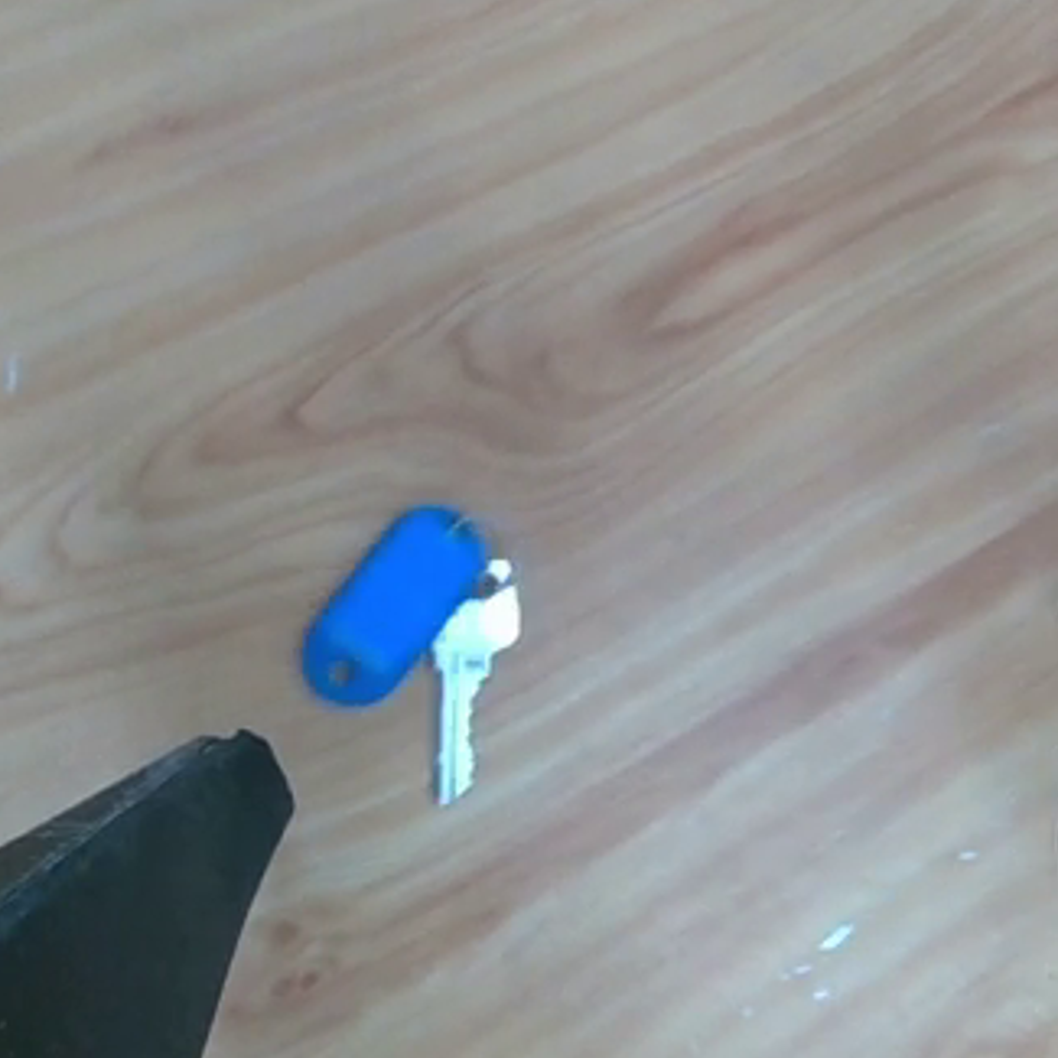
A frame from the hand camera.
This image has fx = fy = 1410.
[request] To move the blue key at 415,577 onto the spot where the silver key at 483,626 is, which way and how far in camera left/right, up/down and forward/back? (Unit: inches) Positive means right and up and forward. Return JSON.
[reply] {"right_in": 0.5, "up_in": -0.4, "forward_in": 0.3}
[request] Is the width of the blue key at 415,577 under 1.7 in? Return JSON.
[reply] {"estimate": true}
